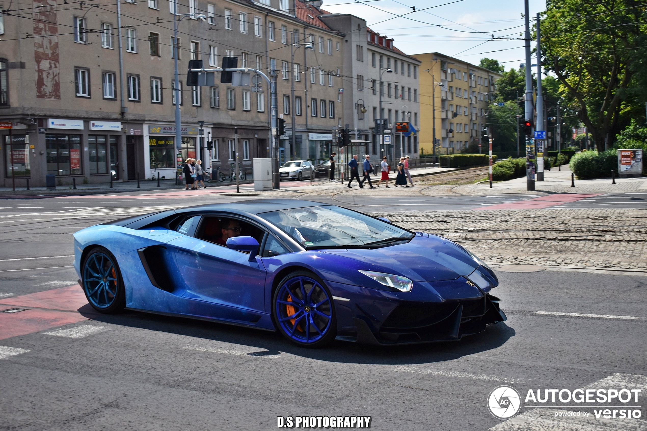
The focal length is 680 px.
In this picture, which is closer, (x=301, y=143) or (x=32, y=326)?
(x=32, y=326)

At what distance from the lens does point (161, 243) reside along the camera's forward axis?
652cm

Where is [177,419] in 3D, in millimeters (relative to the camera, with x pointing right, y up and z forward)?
(-851, -1186, 3951)

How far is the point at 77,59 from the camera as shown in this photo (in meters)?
41.3

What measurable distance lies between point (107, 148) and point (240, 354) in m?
41.0

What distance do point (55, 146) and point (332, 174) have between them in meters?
17.5

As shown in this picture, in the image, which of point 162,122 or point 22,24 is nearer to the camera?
point 22,24

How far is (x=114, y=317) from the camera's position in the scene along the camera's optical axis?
688 centimetres

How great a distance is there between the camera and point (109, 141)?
43906 mm

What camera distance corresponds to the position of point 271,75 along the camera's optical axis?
122ft

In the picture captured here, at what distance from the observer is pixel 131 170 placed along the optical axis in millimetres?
46344

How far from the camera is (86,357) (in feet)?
17.7

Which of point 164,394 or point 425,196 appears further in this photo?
point 425,196

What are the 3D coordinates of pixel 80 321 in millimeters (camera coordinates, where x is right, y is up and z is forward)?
(-2404, -1045, 6723)

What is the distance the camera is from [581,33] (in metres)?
42.9

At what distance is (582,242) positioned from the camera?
39.2ft

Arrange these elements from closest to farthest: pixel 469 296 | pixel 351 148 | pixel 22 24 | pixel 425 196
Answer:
pixel 469 296 < pixel 425 196 < pixel 22 24 < pixel 351 148

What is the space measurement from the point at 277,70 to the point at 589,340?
46120 millimetres

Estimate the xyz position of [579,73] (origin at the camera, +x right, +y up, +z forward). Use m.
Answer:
(17.74, 9.82, 47.16)

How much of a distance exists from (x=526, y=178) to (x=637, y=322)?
34.8 meters

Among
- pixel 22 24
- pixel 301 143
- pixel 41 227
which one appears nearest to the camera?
pixel 41 227

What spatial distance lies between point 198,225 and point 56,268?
484cm

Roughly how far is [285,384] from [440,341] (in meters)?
1.37
